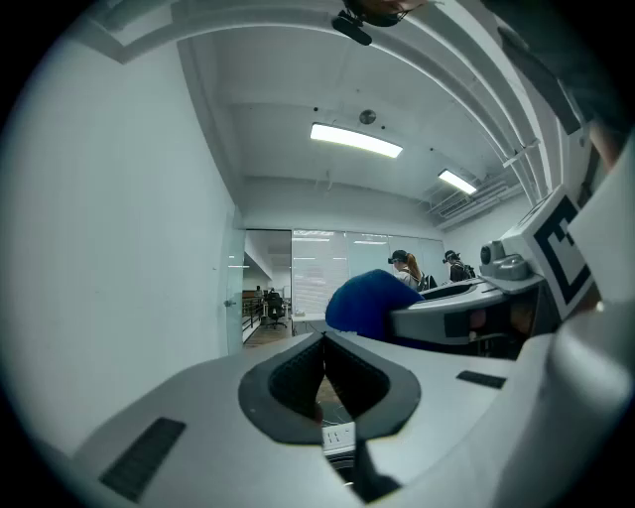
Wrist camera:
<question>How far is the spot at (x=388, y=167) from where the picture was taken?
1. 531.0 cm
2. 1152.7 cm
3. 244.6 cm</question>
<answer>3</answer>
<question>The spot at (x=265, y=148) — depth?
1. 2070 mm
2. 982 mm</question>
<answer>1</answer>
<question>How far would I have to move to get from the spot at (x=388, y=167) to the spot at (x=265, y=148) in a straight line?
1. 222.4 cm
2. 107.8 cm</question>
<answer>1</answer>
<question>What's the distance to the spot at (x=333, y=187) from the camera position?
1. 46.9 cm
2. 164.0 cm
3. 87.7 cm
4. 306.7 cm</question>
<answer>4</answer>
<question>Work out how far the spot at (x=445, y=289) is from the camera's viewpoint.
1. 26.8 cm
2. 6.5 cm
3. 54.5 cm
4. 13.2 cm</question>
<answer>4</answer>
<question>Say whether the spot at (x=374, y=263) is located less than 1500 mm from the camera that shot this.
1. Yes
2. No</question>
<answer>2</answer>
